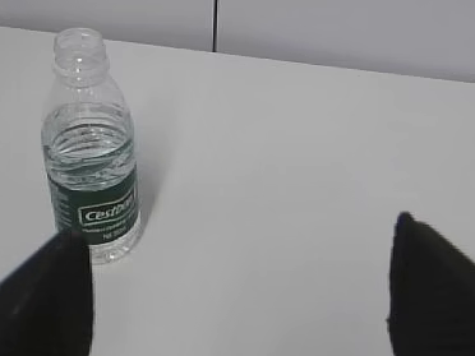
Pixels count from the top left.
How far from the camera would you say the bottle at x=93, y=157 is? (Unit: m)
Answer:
The camera is 0.402 m from the bottle at x=93, y=157.
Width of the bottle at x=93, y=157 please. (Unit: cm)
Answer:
Around 5.9 cm, I'd say.
